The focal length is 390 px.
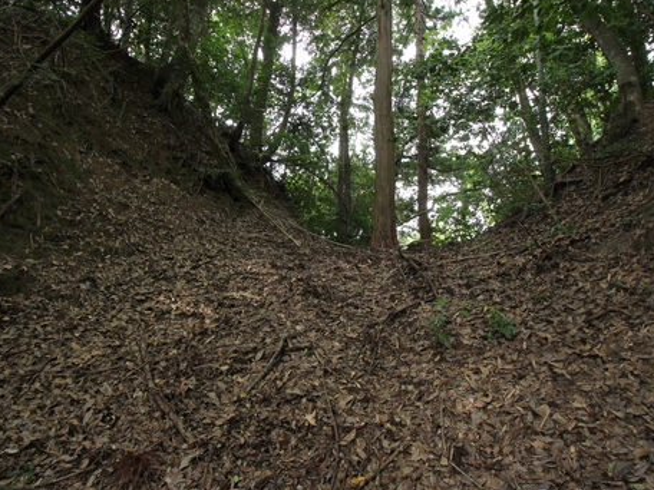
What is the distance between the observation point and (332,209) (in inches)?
482

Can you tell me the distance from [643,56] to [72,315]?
10.9m

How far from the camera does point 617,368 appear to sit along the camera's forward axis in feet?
10.1

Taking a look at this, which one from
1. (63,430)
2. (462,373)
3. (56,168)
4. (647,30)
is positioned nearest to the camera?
(63,430)

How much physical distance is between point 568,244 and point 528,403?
2.80m

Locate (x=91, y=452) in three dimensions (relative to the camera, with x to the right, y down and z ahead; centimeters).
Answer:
(-165, 145, 285)

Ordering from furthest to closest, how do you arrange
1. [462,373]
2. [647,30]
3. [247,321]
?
[647,30]
[247,321]
[462,373]

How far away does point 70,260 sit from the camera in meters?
4.68

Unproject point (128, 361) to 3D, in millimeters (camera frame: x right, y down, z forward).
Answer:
(-1827, 1068, 3702)

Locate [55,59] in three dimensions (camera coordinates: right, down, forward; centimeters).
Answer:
(-439, -301, 628)

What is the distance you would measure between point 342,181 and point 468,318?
8.91 meters

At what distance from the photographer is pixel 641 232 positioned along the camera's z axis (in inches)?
169

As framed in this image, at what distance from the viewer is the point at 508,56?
7.11 m

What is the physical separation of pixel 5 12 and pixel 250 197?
498 cm

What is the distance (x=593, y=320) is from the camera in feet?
12.0

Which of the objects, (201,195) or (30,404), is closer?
(30,404)

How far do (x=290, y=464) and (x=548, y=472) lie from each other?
1689 millimetres

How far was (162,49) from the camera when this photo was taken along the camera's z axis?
7.73 meters

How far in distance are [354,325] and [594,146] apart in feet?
21.1

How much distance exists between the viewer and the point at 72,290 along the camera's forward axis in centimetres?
435

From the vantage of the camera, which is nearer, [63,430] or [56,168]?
[63,430]

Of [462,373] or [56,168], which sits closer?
[462,373]

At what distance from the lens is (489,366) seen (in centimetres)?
353
